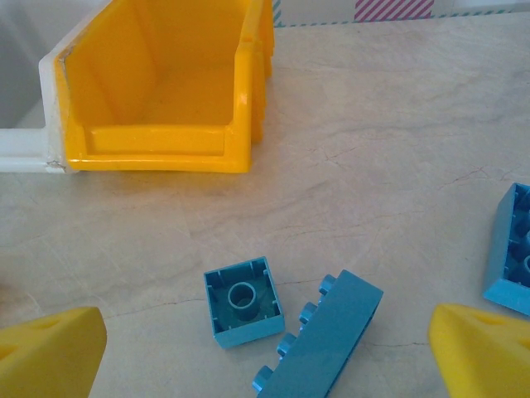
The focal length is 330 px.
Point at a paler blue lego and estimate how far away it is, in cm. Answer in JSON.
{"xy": [313, 358], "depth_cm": 12.1}
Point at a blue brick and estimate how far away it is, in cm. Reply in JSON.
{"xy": [245, 308], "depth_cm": 14.3}
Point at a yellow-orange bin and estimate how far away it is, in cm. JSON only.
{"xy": [161, 80], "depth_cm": 31.4}
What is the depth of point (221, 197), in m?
0.218
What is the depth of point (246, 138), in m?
0.191
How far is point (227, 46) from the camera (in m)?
0.309
